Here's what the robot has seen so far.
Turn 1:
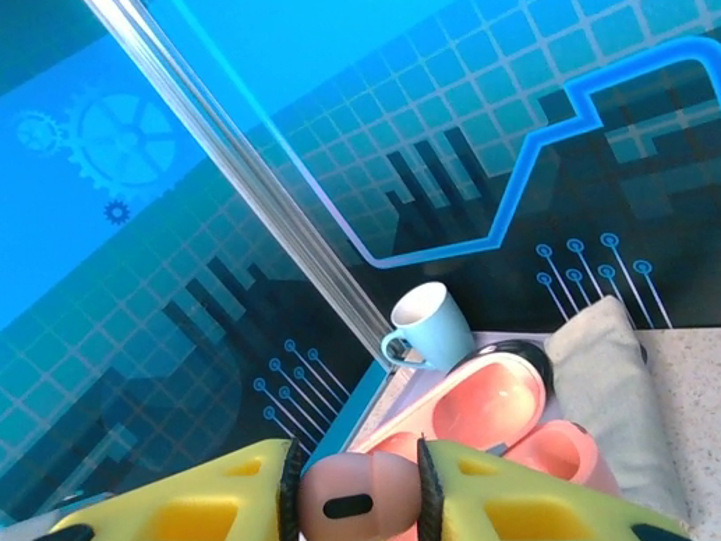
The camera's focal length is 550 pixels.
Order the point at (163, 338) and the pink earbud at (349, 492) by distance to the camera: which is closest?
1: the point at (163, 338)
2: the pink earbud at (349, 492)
2: the pink earbud at (349, 492)
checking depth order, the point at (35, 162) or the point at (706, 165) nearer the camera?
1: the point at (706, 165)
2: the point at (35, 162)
1: the point at (706, 165)
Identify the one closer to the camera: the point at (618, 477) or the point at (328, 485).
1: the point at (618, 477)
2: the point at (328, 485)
2: the point at (328, 485)
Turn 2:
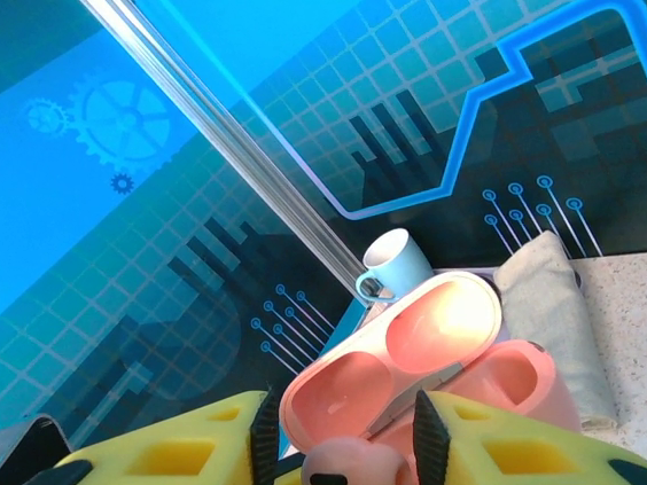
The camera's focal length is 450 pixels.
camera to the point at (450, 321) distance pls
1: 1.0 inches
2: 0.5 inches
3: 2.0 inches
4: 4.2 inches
4: 4.2 inches
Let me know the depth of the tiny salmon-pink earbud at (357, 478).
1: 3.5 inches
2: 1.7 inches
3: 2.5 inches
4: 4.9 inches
1: 3.5 inches
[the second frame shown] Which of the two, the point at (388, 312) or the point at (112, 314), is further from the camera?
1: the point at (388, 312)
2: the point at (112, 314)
2: the point at (112, 314)
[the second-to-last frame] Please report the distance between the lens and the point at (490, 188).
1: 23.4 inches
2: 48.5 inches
1: 23.4 inches
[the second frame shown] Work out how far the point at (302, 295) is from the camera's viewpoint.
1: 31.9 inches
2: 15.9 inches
1: 31.9 inches
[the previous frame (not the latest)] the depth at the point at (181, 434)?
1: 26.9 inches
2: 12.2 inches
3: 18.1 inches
1: 26.9 inches
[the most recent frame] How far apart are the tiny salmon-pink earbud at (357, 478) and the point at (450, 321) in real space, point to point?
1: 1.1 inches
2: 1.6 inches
2: 1.6 inches
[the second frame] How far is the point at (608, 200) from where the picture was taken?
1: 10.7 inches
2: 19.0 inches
2: 19.0 inches
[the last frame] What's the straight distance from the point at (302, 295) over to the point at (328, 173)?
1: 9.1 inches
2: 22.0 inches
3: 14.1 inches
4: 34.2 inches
1: 9.1 inches
